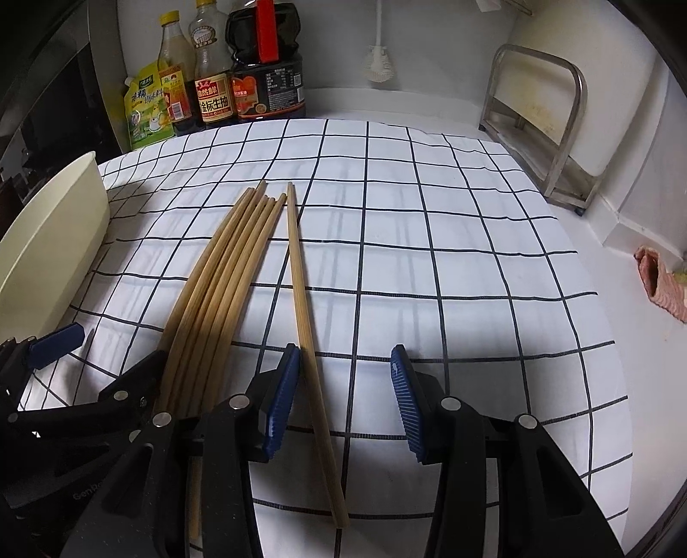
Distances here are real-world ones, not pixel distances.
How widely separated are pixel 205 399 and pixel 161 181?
267 mm

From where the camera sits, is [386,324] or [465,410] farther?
[386,324]

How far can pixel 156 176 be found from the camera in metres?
0.245

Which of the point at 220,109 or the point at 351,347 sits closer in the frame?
the point at 351,347

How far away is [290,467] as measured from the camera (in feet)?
0.313

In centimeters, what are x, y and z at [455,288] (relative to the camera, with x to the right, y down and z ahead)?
(6.6, -0.3, 14.8)

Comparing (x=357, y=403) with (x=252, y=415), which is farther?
(x=357, y=403)

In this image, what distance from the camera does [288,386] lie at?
0.312ft

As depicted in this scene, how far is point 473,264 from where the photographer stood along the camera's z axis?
157mm

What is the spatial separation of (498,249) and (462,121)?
0.316 m

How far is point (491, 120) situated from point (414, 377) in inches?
17.21

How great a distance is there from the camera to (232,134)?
0.841 feet

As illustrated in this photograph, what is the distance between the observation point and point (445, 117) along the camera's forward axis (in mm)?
336

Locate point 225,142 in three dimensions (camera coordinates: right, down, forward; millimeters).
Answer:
(-142, -179, 254)

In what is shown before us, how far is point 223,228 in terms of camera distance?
17.7cm

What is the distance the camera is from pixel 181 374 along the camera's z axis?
0.112 metres

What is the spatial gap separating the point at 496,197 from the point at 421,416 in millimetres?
203
